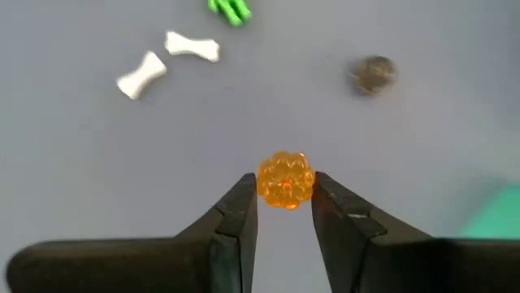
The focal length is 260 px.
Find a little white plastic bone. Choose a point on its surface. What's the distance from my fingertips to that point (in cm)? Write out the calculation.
Where the fingertips would meet: pixel (284, 192), depth ≈ 10.9 cm
Little white plastic bone: pixel (132, 82), depth ≈ 13.2 cm
Forward = object depth − fingertip depth = 13.2 − 10.9 = 2.3 cm
Right of the fingertips ≈ -7.4 cm
Down from the fingertips ≈ -5.1 cm
Distance = √(forward² + right² + down²) = √(2.3² + (-7.4)² + (-5.1)²) = 9.3 cm
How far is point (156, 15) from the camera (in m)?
0.128
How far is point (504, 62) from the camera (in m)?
0.159
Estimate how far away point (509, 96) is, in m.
0.165
